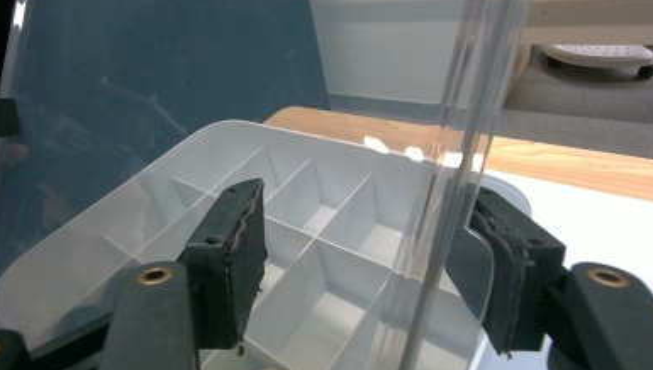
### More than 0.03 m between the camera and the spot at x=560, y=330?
yes

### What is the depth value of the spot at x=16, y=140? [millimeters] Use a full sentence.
In this image, the depth of the spot at x=16, y=140 is roughly 238 mm.

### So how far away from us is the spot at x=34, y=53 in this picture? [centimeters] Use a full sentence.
The z-distance from the camera to the spot at x=34, y=53 is 22.9 cm.

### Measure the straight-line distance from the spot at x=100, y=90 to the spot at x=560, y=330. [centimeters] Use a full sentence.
distance from the spot at x=100, y=90 to the spot at x=560, y=330 is roughly 25.0 cm

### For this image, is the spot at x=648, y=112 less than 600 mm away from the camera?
no

